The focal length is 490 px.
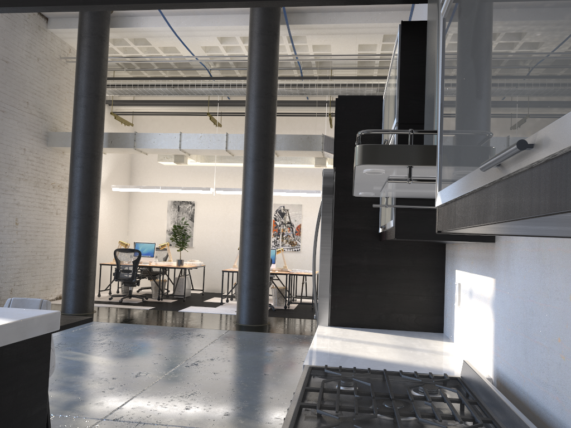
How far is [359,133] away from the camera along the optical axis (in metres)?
1.14

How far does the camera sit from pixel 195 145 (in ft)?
29.9

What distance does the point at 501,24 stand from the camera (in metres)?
0.56

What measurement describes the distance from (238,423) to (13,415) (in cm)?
180

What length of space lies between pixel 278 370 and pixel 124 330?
9.50ft

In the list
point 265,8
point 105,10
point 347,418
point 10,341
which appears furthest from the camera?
point 265,8

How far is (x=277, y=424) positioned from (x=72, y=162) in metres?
6.54

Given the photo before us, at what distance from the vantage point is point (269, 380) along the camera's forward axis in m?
4.79

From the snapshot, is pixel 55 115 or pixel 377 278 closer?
pixel 377 278

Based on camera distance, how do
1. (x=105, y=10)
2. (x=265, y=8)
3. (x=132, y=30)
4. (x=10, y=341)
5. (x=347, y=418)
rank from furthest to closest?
1. (x=132, y=30)
2. (x=265, y=8)
3. (x=10, y=341)
4. (x=105, y=10)
5. (x=347, y=418)

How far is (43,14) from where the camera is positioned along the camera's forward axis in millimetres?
9210

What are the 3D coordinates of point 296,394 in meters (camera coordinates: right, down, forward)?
(0.03, 0.52, 1.48)

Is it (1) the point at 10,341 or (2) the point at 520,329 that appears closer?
(2) the point at 520,329

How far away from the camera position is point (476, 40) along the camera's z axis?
2.19 ft

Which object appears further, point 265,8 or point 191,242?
point 191,242

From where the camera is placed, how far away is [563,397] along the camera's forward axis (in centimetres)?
118

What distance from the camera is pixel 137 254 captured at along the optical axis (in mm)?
10023

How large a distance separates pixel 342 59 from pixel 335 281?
7.40 m

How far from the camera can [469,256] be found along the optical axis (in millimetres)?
2148

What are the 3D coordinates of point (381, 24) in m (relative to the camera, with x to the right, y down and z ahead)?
(1.68, -3.44, 8.63)

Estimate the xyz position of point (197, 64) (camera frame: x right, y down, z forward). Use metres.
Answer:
(-1.94, -3.48, 10.94)

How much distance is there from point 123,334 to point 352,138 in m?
5.17

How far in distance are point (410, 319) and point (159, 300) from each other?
8.45 metres
